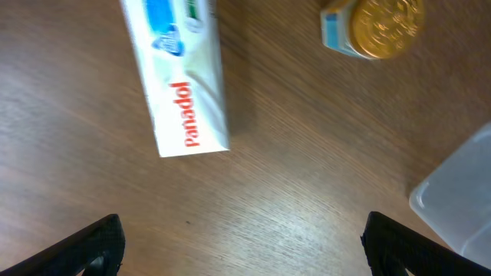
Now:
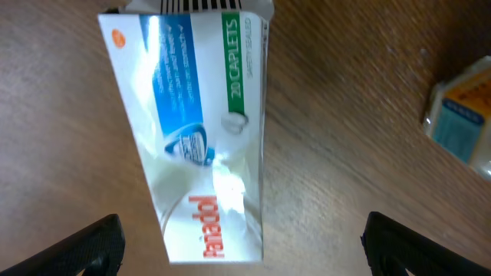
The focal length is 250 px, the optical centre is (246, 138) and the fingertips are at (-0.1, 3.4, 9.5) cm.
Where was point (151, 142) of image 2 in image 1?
[144, 40]
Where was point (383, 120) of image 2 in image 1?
[297, 40]
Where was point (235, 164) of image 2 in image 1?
[197, 56]
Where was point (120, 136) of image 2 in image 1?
[121, 65]
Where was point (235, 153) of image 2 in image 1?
[196, 47]
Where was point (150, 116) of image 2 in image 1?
[143, 21]
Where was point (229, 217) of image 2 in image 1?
[199, 102]
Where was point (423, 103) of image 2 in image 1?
[318, 25]
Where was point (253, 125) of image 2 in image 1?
[205, 27]
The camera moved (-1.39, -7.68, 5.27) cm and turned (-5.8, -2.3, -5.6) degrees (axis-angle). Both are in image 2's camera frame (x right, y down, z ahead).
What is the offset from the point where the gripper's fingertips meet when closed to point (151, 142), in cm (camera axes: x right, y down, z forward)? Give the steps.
Same point in image 1: (144, 40)
Lens distortion: small
With the camera's turn undone = (144, 40) rotated by (5.8, 2.3, 5.6) degrees = (162, 2)
Disparity in y = 2 - 142 = -140 px
Pixels from centre = 2 - 138 = -136 px
Depth = (focal length * move down - pixels from centre * move ahead) / disparity = (250 * (-7.68) - (-136) * 5.27) / (-140) = (-1920 - (-716.72)) / (-140) = -1203.28 / (-140) = 8.6 cm
Right of the camera = (x - centre x) * depth / focal length = (151 - 246) * 8.6 / 250 = -3.3 cm
Down from the camera = (y - centre y) * depth / focal length = (142 - 138) * 8.6 / 250 = 0.1 cm
From the fingertips = (right, down, depth) - fingertips = (-3.3, 0.1, 8.6) - (-0.1, 3.4, 9.5) = (-3.2, -3.3, -0.9) cm
Between the fingers? no
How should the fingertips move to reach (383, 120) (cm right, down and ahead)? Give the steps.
Same point in image 1: (297, 40)
Lens distortion: small
With the camera's turn undone = (297, 40) rotated by (5.8, 2.3, 5.6) degrees = (321, 15)
Disparity in y = 15 - 120 = -105 px
Pixels from centre = 15 - 138 = -123 px
Depth = (focal length * move down - pixels from centre * move ahead) / disparity = (250 * (-7.68) - (-123) * 5.27) / (-105) = (-1920 - (-648.21)) / (-105) = -1271.79 / (-105) = 12.1 cm
Right of the camera = (x - centre x) * depth / focal length = (383 - 246) * 12.1 / 250 = 6.6 cm
Down from the camera = (y - centre y) * depth / focal length = (120 - 138) * 12.1 / 250 = -0.9 cm
From the fingertips = (right, down, depth) - fingertips = (6.6, -0.9, 12.1) - (-0.1, 3.4, 9.5) = (6.7, -4.3, 2.6) cm
Between the fingers? no
